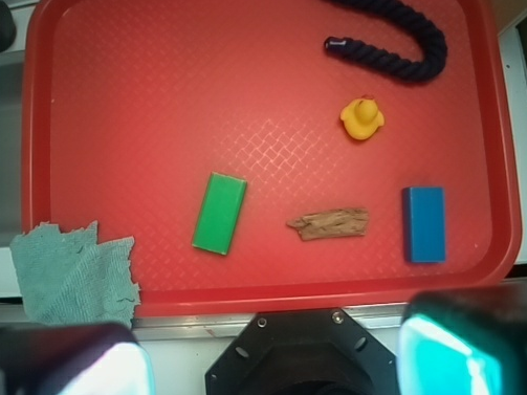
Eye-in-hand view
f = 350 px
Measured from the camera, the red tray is 27.8 cm away.
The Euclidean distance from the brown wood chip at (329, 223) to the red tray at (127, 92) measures 19.6 cm.
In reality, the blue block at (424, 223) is 3.2 cm wide.
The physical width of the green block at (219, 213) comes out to 2.8 cm.
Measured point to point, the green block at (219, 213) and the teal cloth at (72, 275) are 12.7 cm apart.
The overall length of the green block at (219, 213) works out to 6.0 cm.
